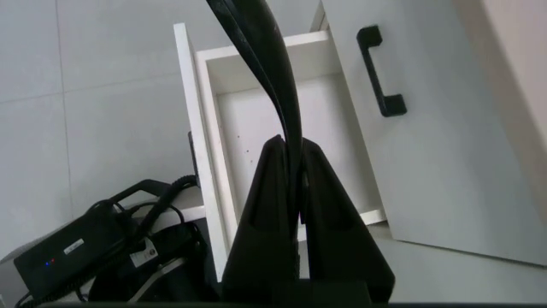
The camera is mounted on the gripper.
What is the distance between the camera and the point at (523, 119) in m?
0.151
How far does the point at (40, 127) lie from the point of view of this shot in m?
0.939
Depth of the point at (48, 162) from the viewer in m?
0.917
